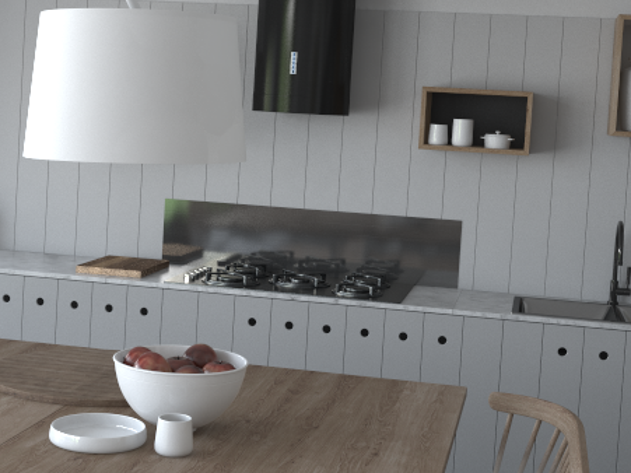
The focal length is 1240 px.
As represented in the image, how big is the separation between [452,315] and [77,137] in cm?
280

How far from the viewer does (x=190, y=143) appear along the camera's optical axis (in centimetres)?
232

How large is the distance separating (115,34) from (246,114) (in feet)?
10.6

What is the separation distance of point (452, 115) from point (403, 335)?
982 millimetres

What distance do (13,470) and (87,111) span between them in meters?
0.76

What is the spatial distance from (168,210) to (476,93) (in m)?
1.51

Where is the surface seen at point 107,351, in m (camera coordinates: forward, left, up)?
(3.60, 0.61, -0.33)

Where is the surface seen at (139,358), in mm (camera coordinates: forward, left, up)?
(2812, 400, -277)

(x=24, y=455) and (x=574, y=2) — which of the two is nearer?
(x=24, y=455)

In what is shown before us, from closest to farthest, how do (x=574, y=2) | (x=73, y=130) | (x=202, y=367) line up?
(x=73, y=130) < (x=202, y=367) < (x=574, y=2)

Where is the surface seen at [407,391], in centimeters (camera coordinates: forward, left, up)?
(344, -25, -42)

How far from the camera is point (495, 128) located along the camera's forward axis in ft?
17.5

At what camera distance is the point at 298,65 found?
198 inches

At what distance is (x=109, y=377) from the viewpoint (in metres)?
3.29

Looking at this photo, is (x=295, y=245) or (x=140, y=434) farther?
(x=295, y=245)

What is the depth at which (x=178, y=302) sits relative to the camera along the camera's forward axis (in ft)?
16.6

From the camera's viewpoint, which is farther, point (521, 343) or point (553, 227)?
point (553, 227)

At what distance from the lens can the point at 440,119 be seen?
17.6ft

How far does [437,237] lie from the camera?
17.8ft

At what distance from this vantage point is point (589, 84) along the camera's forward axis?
5.24 meters

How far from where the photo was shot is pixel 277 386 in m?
3.38

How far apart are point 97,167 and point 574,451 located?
11.1 ft

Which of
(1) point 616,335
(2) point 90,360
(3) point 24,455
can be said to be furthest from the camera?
(1) point 616,335
